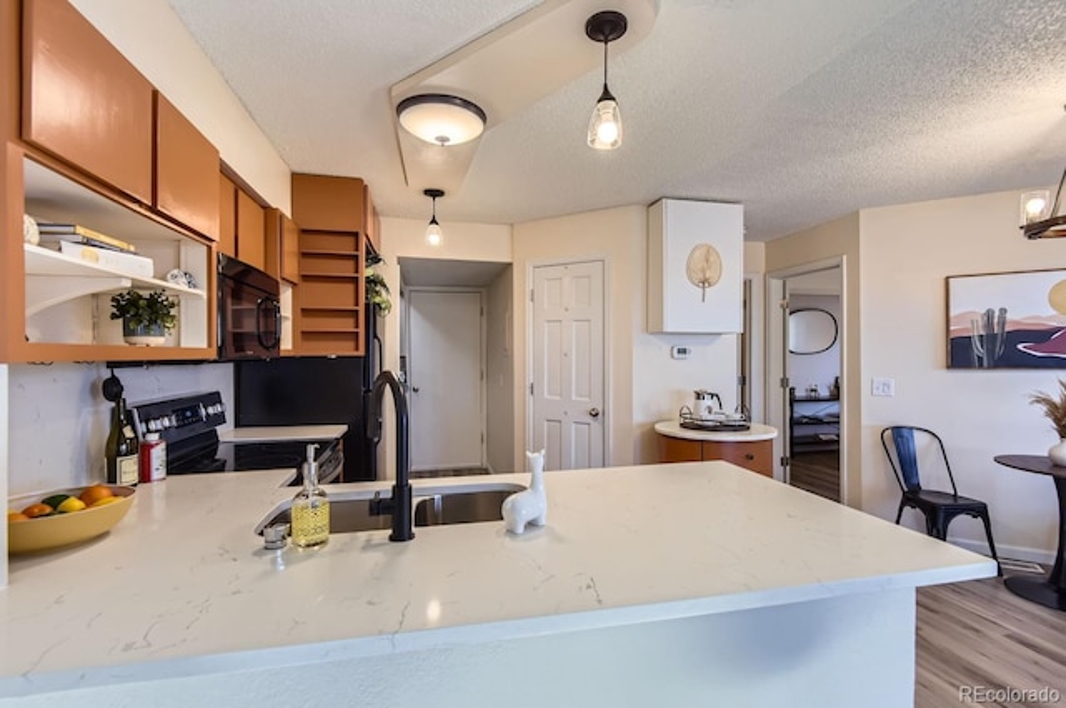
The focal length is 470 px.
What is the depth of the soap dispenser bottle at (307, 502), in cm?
104.5
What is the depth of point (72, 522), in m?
1.042
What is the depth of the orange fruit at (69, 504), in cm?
106.9
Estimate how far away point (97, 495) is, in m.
1.166
